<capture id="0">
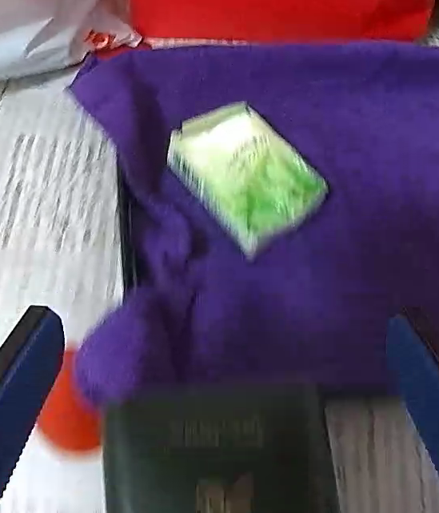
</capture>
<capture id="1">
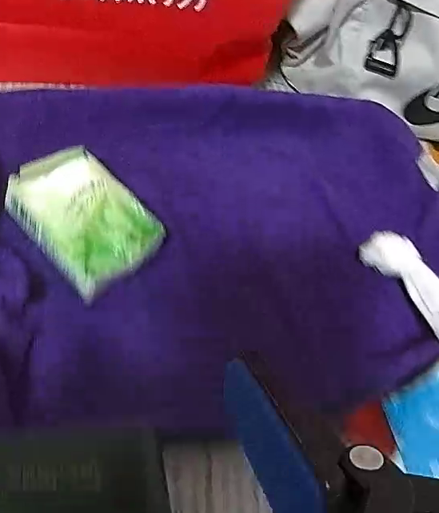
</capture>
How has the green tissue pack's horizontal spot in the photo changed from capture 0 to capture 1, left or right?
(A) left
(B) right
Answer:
A
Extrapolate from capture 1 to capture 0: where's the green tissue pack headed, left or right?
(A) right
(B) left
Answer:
A
